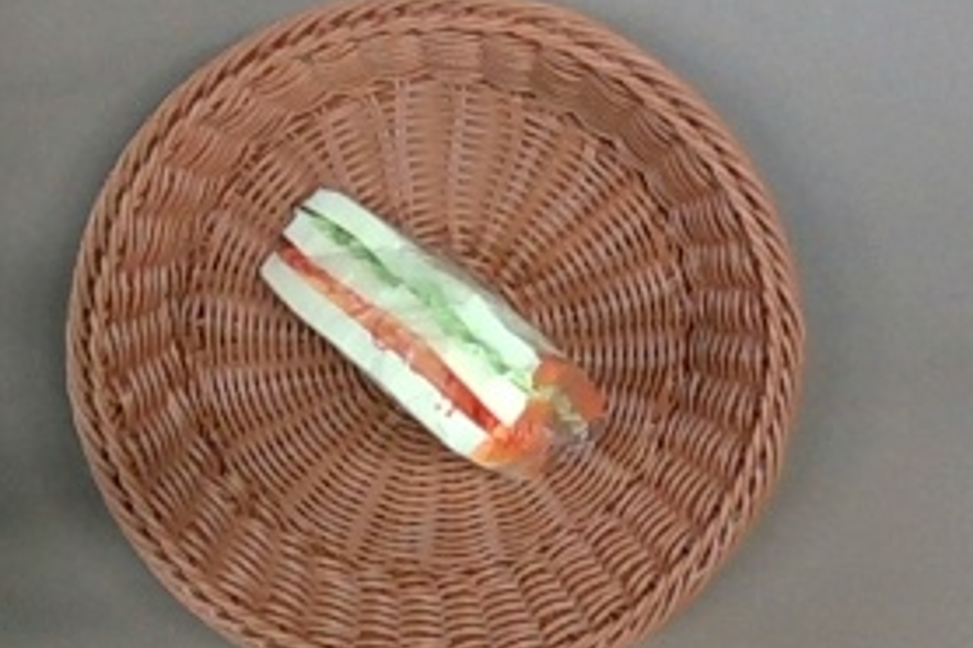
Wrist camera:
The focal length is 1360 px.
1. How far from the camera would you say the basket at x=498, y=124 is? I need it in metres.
It's 0.568m away.
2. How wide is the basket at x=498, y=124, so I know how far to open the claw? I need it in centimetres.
The basket at x=498, y=124: about 29.1cm.
